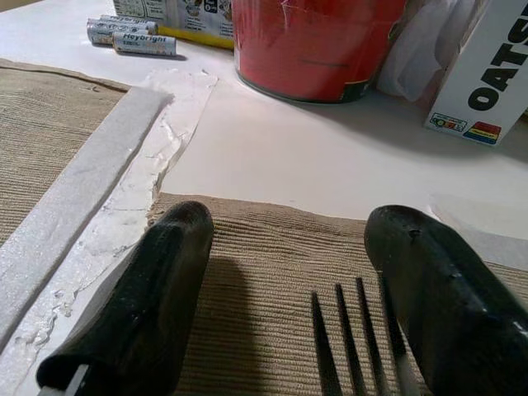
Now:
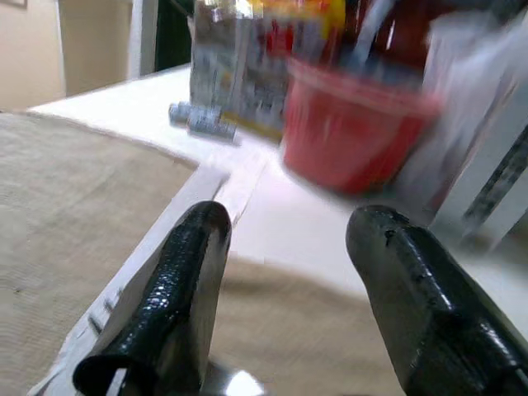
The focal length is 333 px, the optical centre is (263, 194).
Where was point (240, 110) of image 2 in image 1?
[180, 21]
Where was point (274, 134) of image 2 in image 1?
[225, 43]
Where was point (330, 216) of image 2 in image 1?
[304, 129]
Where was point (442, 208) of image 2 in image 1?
[437, 100]
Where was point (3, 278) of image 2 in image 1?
out of view
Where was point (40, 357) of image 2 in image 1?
out of view
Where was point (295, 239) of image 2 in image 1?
[263, 162]
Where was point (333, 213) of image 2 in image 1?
[308, 125]
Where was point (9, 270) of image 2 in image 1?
out of view
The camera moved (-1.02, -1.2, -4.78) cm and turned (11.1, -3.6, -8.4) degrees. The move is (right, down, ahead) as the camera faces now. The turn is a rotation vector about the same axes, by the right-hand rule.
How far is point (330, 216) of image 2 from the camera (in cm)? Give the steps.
In image 1: (304, 129)
Lens distortion: small
Without the rotation = (304, 129) rotated by (-11.1, 3.6, 8.4) degrees = (329, 202)
Disparity in y = 202 − 216 = -14 px
Pixels from centre = 202 − 194 = 8 px
Depth = (focal length × move down − pixels from centre × move ahead) ÷ disparity = (333 × (-1.2) − 8 × (-4.78)) ÷ (-14) = (-399.6 − (-38.24)) ÷ (-14) = -361.36 ÷ (-14) = 25.8 cm
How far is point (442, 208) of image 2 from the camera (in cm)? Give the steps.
In image 1: (437, 100)
Lens distortion: small
Without the rotation = (437, 100) rotated by (-11.1, 3.6, 8.4) degrees = (467, 192)
Disparity in x = 467 − 442 = 25 px
Pixels from centre = 467 − 263 = 204 px
Depth = (focal length × move right − pixels from centre × move ahead) ÷ disparity = (333 × (-1.02) − 204 × (-4.78)) ÷ 25 = (-339.66 − (-975.12)) ÷ 25 = 635.46 ÷ 25 = 25.4 cm
